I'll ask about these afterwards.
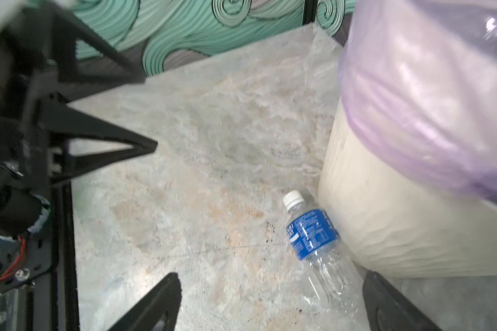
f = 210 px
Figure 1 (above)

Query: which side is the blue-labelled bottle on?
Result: Right
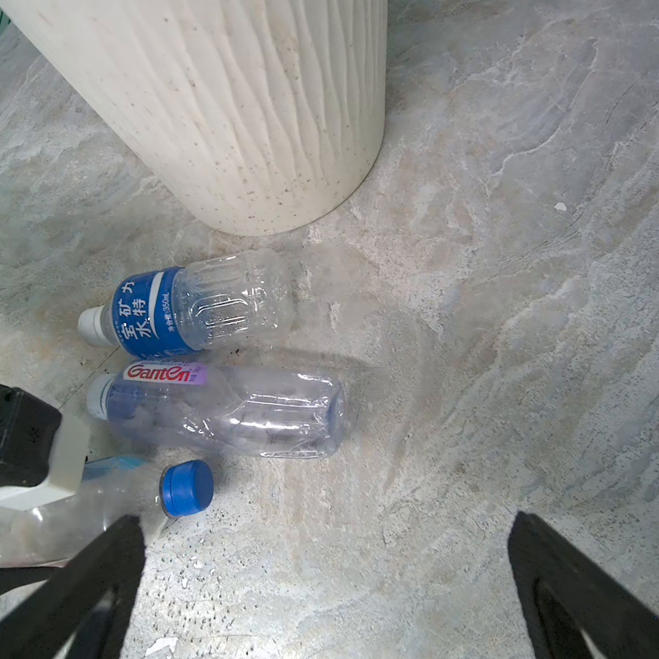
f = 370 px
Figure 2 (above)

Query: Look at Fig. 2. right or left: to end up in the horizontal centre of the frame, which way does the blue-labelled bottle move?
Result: Right
